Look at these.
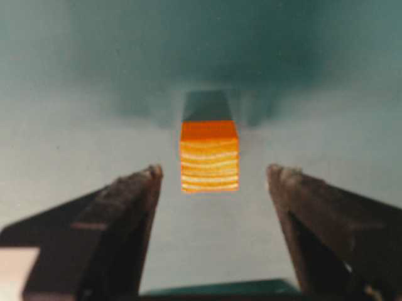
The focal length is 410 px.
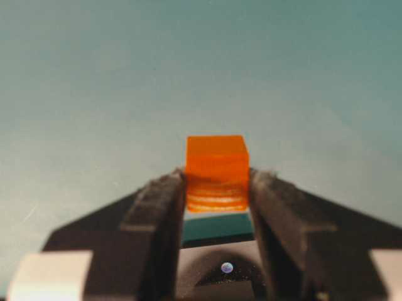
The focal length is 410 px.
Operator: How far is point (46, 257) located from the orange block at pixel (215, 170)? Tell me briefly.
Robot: ~2.9 inches
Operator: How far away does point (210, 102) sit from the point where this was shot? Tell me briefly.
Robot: Estimated at 12.0 inches.
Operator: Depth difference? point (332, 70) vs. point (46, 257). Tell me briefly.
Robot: Roughly 8.6 inches farther from the camera.
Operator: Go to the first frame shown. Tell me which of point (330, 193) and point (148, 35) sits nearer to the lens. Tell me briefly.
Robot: Should be point (330, 193).
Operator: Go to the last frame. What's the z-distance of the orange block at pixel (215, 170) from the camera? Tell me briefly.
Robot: Maybe 5.6 inches.
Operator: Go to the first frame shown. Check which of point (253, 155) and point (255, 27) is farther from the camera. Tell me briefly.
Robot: Farther: point (253, 155)
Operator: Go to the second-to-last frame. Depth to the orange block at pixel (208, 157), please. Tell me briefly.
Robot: About 6.8 inches from the camera.
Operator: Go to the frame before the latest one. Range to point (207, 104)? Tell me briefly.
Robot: Looks like 7.2 inches.
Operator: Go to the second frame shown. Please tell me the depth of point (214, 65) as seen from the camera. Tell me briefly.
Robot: That's 11.6 inches.
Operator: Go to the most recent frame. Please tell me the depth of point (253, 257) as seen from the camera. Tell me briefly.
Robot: 14.8 inches.
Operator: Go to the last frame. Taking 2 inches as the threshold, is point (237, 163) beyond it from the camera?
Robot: Yes
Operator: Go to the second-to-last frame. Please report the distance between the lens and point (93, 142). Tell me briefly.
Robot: That's 7.4 inches.
